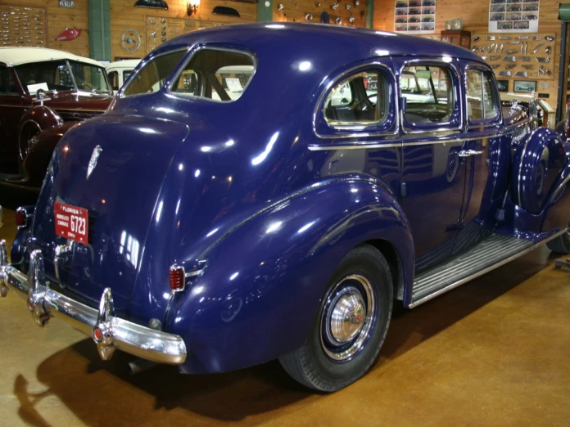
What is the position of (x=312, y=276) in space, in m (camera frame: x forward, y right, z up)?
(2.62, 0.12, -0.28)

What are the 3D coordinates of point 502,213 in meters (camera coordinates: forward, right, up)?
(4.54, 1.66, 0.00)

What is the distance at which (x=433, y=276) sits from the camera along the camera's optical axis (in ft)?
12.1

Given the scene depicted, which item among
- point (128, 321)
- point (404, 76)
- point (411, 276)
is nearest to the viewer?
point (128, 321)

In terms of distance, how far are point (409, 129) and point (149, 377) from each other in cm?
197

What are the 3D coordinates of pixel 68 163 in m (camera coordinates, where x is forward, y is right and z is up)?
(3.03, -1.08, 0.25)

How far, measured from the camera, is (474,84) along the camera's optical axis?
410 centimetres

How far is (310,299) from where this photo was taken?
8.64 ft

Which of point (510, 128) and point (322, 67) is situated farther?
point (510, 128)

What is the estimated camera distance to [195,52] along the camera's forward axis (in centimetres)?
339

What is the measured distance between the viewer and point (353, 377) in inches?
122

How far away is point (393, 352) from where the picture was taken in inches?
137

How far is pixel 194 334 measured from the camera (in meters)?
2.42

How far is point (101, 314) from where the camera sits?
8.21ft

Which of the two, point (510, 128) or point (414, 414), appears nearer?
point (414, 414)

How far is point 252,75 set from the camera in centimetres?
305

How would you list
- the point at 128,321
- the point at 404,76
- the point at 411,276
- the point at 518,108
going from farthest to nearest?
the point at 518,108
the point at 404,76
the point at 411,276
the point at 128,321

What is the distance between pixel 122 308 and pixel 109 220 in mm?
408

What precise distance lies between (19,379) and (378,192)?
6.89 feet

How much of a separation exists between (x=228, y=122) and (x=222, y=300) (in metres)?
0.88

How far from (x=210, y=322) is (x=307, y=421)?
0.74m

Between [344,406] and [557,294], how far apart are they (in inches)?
93.6

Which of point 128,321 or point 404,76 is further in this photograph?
point 404,76
